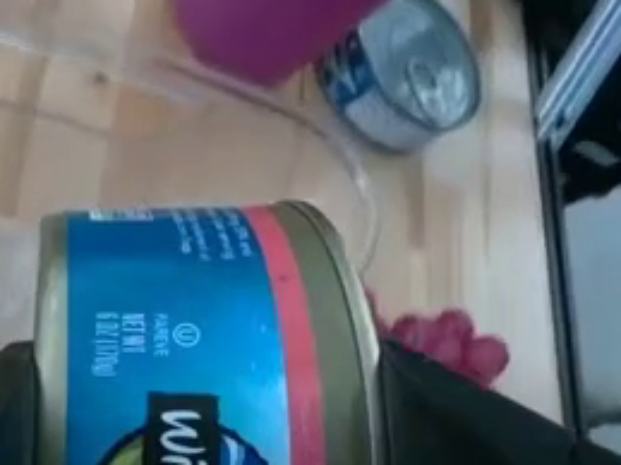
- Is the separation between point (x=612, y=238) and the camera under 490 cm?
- Yes.
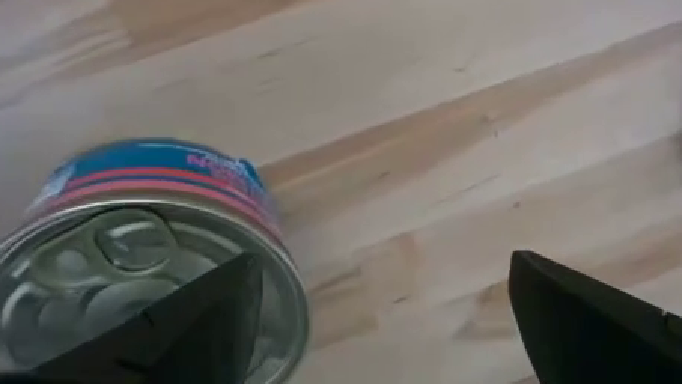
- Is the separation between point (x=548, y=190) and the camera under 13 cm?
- No.
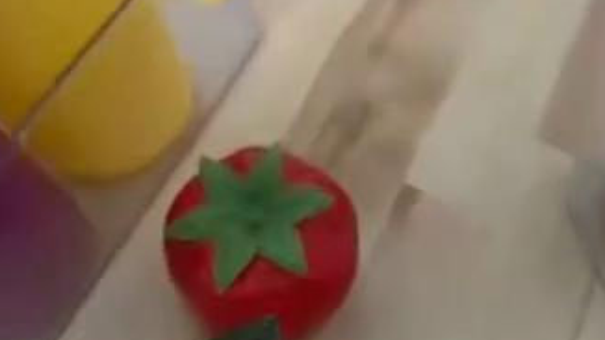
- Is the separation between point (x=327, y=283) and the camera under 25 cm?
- Yes.
